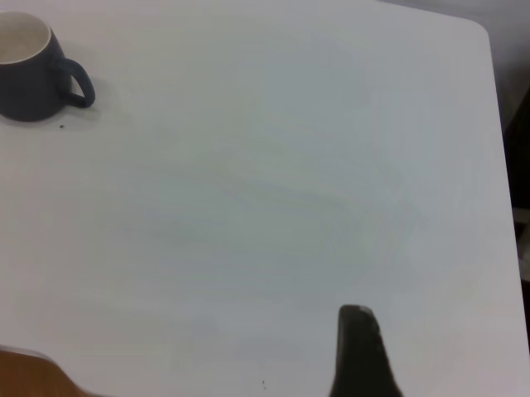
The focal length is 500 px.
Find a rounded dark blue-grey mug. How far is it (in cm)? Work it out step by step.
Position in the image: (32, 71)
Opposite edges: (47, 25), (47, 117)
Size in the image = 117 - 25 = 92 px
True size ≈ 9.9 cm
Distance = focal length × true size / size in the image = 500 × 9.9 / 92 = 53.8 cm
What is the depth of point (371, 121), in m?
0.620
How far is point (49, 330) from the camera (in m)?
0.455
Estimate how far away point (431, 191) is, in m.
0.575
